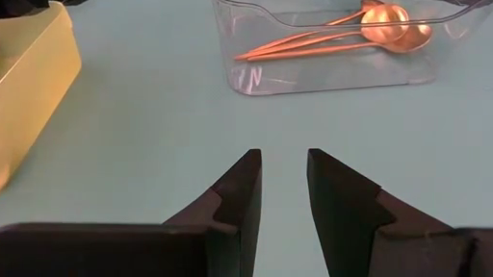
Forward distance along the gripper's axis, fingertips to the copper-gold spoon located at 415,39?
9.3 in.
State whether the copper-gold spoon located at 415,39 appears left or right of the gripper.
Right.
